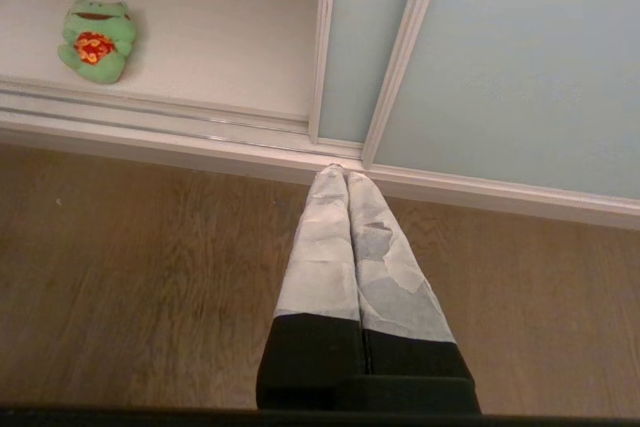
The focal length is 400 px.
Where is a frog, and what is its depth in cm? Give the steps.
Location: (97, 33)
Opposite edges: (87, 79), (106, 3)
Apparent span = √((106 − 87)² + (79 − 3)²) = 78 px
Actual span ≈ 15.2 cm
Distance from the camera = focal length × actual span / apparent span = 400 × 15.2 / 78 = 77.9 cm
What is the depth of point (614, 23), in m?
0.43
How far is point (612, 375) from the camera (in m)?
0.67
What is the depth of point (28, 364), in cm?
62.0
